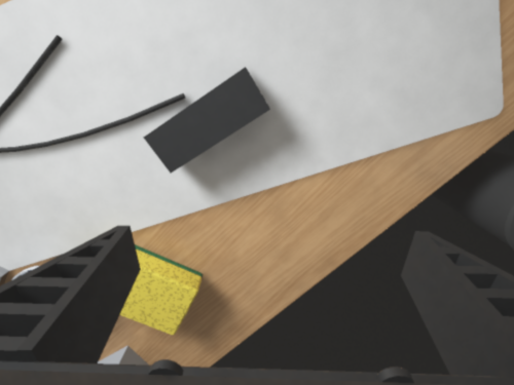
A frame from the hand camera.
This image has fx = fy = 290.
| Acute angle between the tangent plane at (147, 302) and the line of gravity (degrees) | 90 |
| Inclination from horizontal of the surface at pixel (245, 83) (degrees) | 0 |
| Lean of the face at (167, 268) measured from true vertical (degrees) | 1 |
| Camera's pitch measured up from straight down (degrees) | 21 |
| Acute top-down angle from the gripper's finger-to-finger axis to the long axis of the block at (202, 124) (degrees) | 33 |
